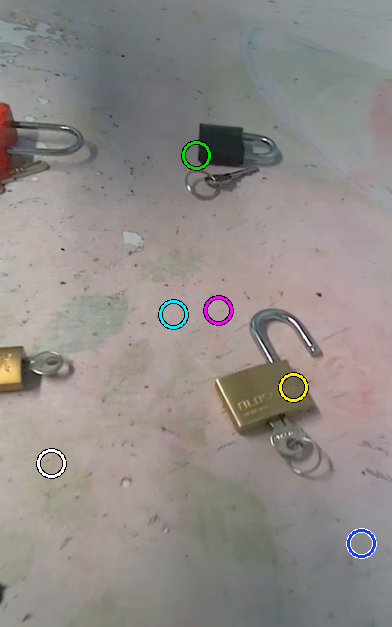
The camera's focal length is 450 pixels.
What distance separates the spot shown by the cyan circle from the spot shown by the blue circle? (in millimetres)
Around 140 millimeters.
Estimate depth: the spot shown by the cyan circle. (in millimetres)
Around 241 millimeters.
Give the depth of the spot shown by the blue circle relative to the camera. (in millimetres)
Around 169 millimeters.
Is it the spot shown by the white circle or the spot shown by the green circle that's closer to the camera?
The spot shown by the white circle.
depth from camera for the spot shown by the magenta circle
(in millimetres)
Around 245 millimeters.
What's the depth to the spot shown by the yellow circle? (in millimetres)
Around 205 millimeters.
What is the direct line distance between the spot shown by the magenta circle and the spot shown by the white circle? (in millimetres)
Around 112 millimeters.
